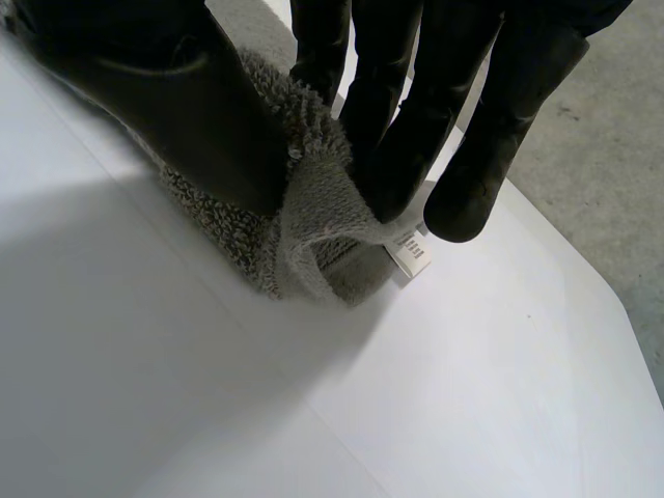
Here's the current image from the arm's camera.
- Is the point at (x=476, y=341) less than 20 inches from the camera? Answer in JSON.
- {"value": true}
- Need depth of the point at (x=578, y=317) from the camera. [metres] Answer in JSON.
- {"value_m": 0.34}
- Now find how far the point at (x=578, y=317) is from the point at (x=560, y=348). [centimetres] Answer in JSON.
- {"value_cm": 9}
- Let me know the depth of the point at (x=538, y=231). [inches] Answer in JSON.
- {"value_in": 19}
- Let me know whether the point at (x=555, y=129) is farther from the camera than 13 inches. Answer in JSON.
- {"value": true}
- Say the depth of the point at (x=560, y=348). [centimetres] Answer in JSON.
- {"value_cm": 27}
